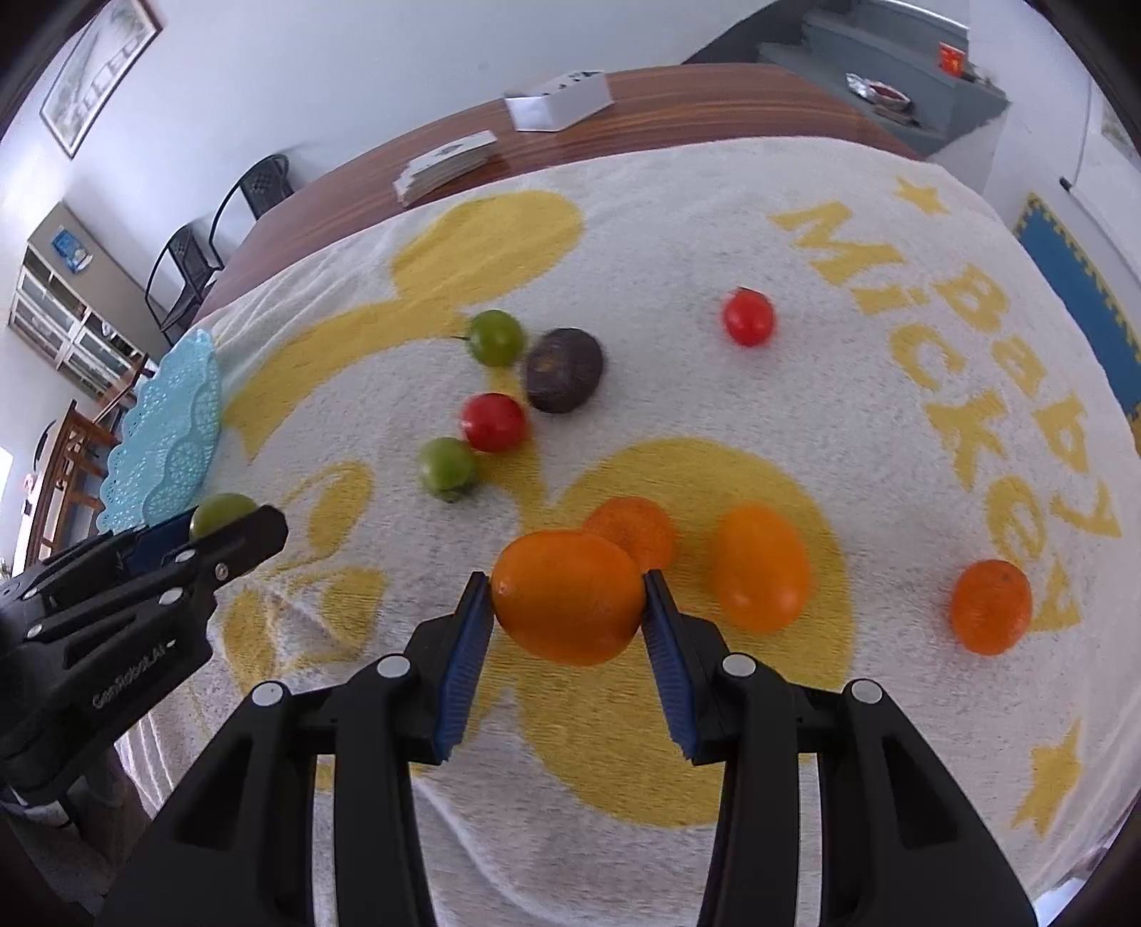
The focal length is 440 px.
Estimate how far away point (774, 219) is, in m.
0.23
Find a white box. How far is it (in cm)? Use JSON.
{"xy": [564, 101], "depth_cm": 34.9}
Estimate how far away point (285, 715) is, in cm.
5.6
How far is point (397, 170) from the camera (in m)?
0.44
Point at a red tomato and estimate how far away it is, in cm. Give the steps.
Location: (493, 423)
Opposite edges: (461, 429), (525, 416)
Size in pixels = √((525 − 461)² + (429 − 416)²) = 65 px
True size ≈ 2.9 cm
Distance from the camera = focal length × true size / size in pixels = 440 × 2.9 / 65 = 19.6 cm
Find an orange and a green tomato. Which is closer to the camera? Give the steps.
Orange: at (568, 593), depth ≈ 9.9 cm
Green tomato: at (497, 339), depth ≈ 20.9 cm
Comparison: 9.9 < 20.9
Answer: orange
